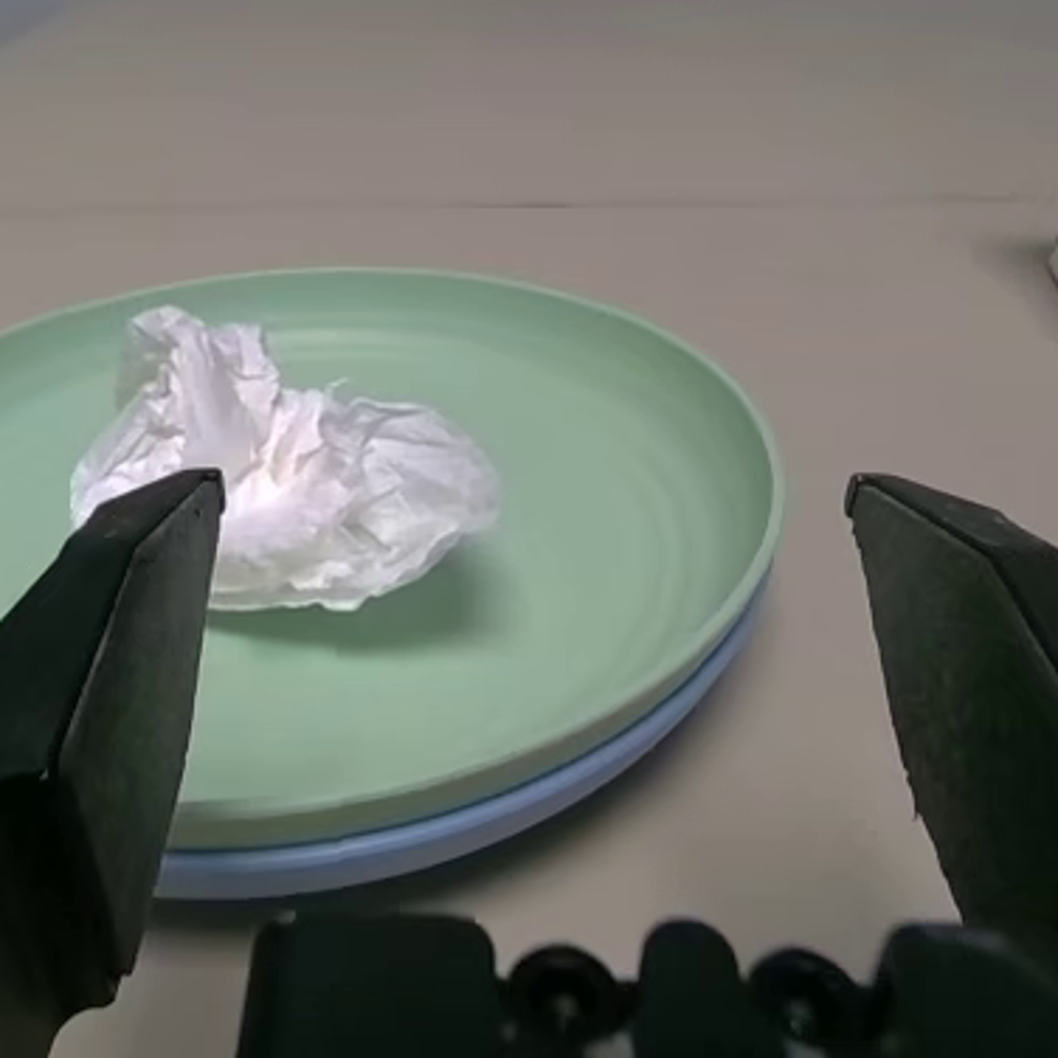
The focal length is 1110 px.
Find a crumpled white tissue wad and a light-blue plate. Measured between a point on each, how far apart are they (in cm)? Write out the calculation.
Crumpled white tissue wad: at (291, 468), depth ≈ 19.3 cm
Light-blue plate: at (400, 842), depth ≈ 14.3 cm
Offset in the image plane ≈ 5.0 cm
Depth offset = 19.3 - 14.3 = 5.0 cm
Total distance = √(offset in the image plane² + depth offset²) = √(5.0² + 5.0²) = 7.1 cm
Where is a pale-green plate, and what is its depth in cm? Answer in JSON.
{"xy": [603, 412], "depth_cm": 24.3}
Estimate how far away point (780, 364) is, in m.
0.306
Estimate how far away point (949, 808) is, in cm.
9.3
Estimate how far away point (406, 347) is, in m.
0.282
